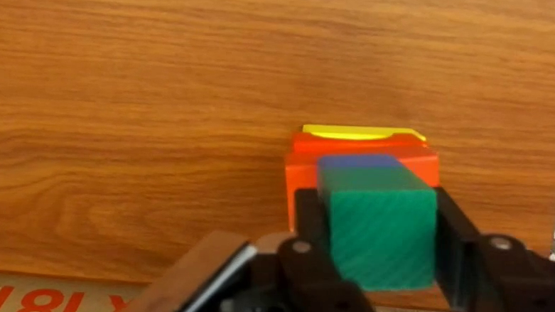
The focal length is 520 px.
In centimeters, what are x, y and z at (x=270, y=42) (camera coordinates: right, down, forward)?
(-0.4, -6.3, 29.0)

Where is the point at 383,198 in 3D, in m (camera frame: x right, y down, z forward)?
(0.031, 0.013, 0.153)

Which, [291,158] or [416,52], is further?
[416,52]

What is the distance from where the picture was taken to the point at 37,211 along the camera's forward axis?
31.5 centimetres

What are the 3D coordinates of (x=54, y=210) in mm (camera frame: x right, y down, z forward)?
(-133, 33, 314)

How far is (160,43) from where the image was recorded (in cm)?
29.1

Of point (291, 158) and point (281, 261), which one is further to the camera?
point (291, 158)

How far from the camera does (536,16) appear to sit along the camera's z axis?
0.285 meters

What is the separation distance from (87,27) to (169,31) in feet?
0.146

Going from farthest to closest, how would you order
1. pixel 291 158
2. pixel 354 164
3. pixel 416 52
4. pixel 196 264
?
pixel 416 52
pixel 291 158
pixel 354 164
pixel 196 264

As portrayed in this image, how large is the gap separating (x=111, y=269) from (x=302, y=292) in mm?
247

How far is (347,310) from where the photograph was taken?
9.6 cm

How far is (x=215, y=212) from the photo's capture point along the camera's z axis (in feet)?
1.025

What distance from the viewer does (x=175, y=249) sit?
31.9cm

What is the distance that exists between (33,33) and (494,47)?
0.835 ft

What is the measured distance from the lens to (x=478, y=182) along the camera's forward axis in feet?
1.005

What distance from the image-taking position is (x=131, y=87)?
0.297 metres

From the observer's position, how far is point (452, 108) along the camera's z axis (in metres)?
0.297

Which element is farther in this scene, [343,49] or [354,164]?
[343,49]

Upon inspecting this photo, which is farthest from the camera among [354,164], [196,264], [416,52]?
[416,52]

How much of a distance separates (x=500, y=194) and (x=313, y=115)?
0.122 metres

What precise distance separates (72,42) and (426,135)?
0.206m

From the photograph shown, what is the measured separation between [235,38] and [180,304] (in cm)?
20.9
